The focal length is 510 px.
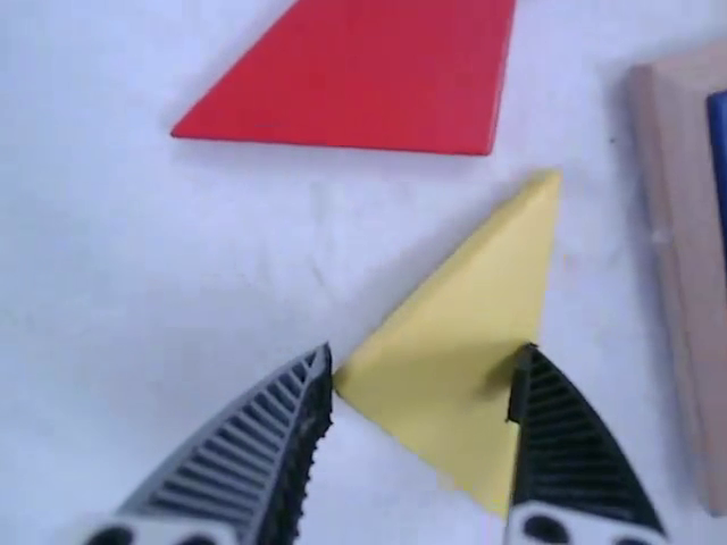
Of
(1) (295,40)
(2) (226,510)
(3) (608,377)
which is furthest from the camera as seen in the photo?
(3) (608,377)

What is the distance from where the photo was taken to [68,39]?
11.7cm

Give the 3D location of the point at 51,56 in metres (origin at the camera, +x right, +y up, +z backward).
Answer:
(-0.072, 0.051, -0.118)

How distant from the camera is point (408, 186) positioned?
0.410 feet

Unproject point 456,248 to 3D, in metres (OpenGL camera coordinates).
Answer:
(0.023, 0.007, -0.129)

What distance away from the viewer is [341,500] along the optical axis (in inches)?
5.98

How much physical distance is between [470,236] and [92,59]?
0.322ft

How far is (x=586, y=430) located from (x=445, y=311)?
40mm

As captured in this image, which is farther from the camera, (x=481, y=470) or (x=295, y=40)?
(x=481, y=470)

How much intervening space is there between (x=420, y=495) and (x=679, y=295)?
89 mm

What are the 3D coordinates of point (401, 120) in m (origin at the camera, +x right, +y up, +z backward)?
(0.008, 0.035, -0.117)

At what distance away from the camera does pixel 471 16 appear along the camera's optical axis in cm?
11.0

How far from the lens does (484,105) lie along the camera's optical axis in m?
0.114

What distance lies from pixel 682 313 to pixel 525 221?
46 mm

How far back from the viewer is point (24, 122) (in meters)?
0.122

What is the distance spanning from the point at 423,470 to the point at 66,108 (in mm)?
133

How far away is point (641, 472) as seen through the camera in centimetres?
14.5

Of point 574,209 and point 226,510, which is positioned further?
point 574,209

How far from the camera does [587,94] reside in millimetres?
116

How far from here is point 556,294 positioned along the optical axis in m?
0.131

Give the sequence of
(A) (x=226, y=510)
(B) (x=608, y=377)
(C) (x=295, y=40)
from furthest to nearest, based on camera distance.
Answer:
1. (B) (x=608, y=377)
2. (C) (x=295, y=40)
3. (A) (x=226, y=510)

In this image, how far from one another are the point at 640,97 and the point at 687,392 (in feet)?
0.250
